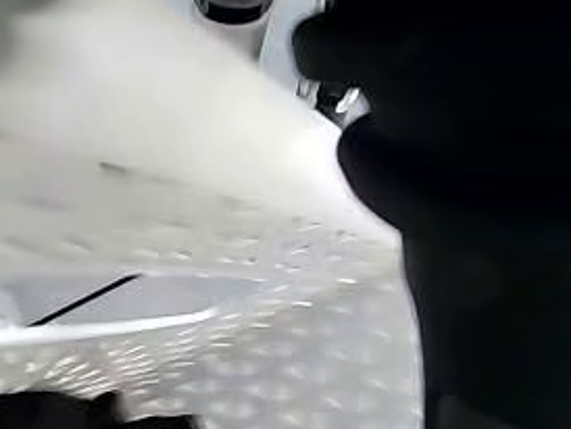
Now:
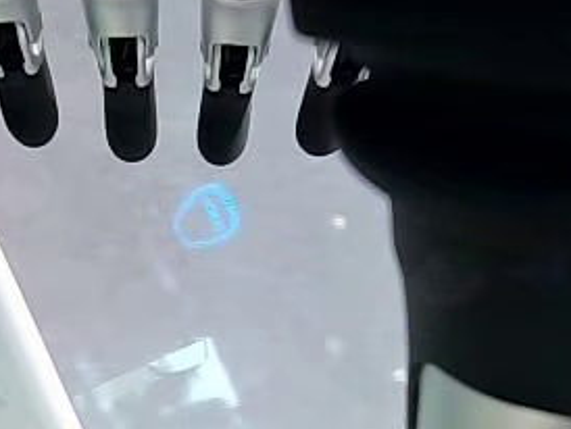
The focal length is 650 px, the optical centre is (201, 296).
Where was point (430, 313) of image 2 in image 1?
on the gripper
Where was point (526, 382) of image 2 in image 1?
on the gripper
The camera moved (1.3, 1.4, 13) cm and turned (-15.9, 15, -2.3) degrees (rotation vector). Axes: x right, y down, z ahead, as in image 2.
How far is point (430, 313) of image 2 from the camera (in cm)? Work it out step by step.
Same point in image 1: it moves with the camera, so can't triangulate
Depth ≈ 6.7 cm
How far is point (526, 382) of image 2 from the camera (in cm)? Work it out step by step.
Same point in image 1: it moves with the camera, so can't triangulate
Depth ≈ 6.4 cm
